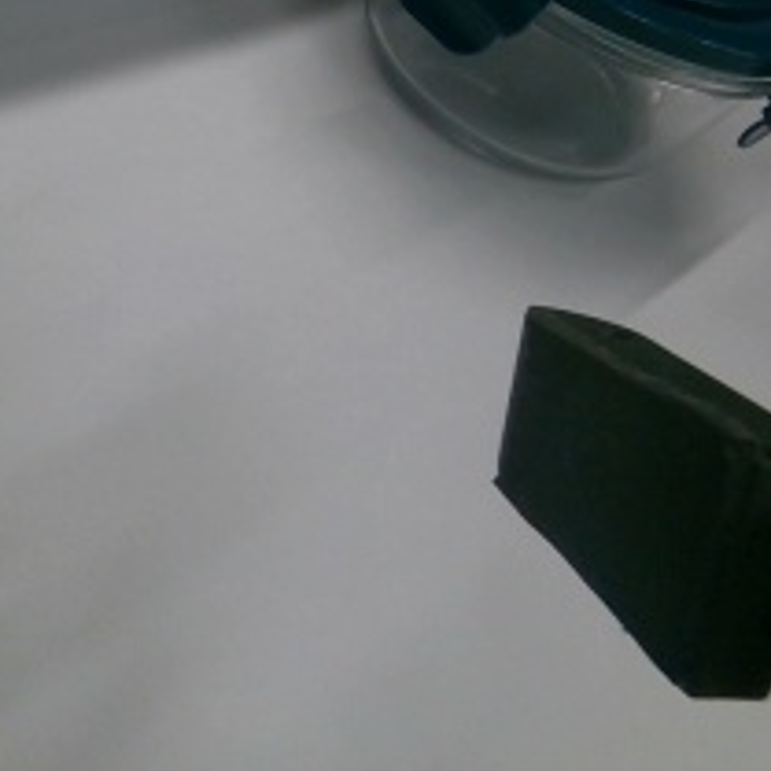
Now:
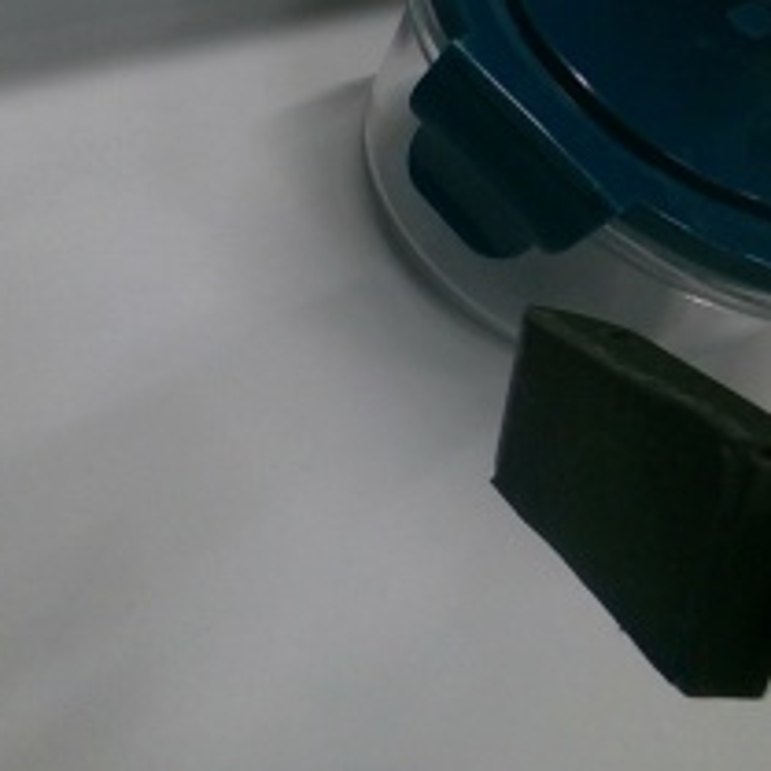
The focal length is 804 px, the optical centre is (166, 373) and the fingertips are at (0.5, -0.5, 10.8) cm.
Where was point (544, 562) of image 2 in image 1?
[551, 561]
